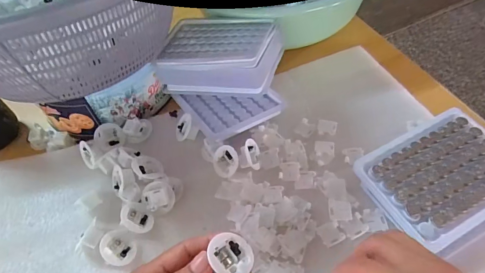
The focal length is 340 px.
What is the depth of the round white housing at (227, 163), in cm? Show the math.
Opposite edges: (225, 145), (225, 178)
Physical size ≈ 3.4 cm
Apparent size = 178 - 145 = 33 px
Distance from the camera = focal length · physical size / apparent size = 340 · 3.4 / 33 = 35.0 cm
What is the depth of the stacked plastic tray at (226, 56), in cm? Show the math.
Opposite edges: (157, 56), (281, 57)
Physical size ≈ 14.4 cm
Apparent size = √((281 - 157)² + (57 - 56)²) = 124 px
Distance from the camera = focal length · physical size / apparent size = 340 · 14.4 / 124 = 39.5 cm
